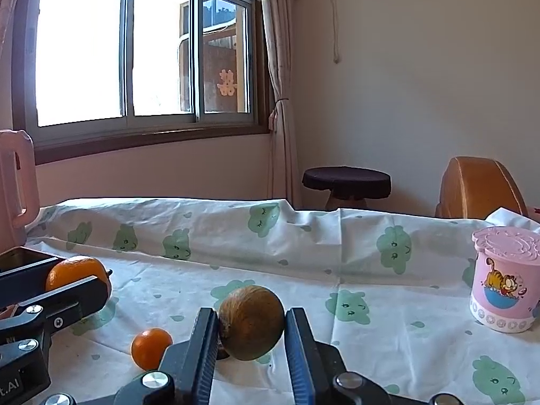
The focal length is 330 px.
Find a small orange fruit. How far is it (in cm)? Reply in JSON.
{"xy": [148, 345], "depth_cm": 22.7}
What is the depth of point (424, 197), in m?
2.161
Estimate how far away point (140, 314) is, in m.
0.311
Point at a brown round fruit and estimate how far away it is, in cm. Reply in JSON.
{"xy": [251, 316], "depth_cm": 11.3}
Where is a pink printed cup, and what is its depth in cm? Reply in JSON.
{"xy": [517, 261], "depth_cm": 21.7}
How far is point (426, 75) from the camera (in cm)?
188.4
